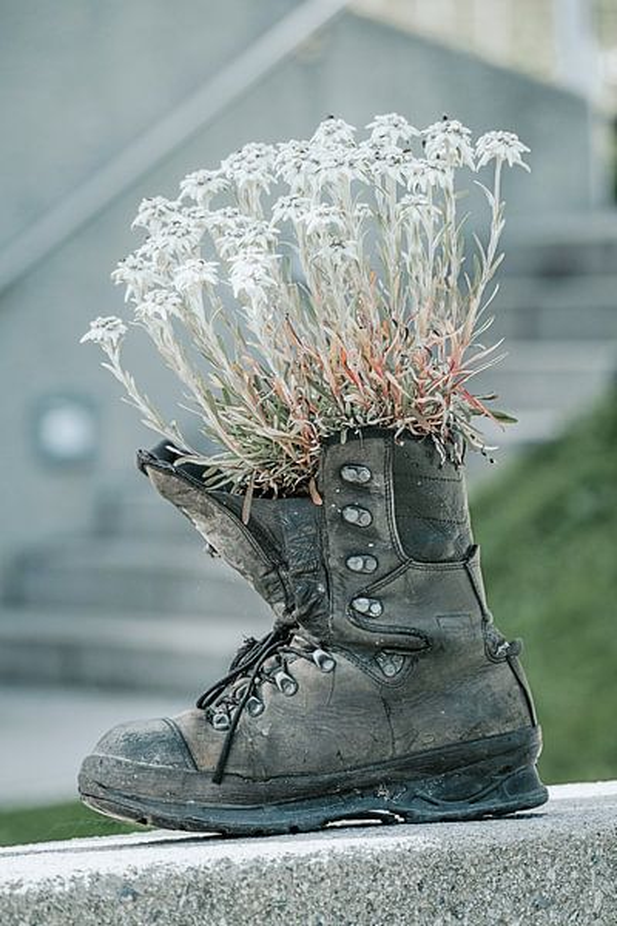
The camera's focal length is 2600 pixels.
Prompt: Work out how far the boot toe cap at x=147, y=744 is from the worn leather boot at x=340, y=665. In centimetres, please. Round it. Spell it out.
Response: Fourteen centimetres

Prompt: Tell me the distance from the camera to the plant in boot at x=327, y=491. In centimetres, please. Round it. Spell it out.
Response: One hundred seventy-one centimetres

Prompt: What distance is the boot toe cap from the camera at? In centimetres, please. Round it. Spell it out.
Response: One hundred seventy-one centimetres

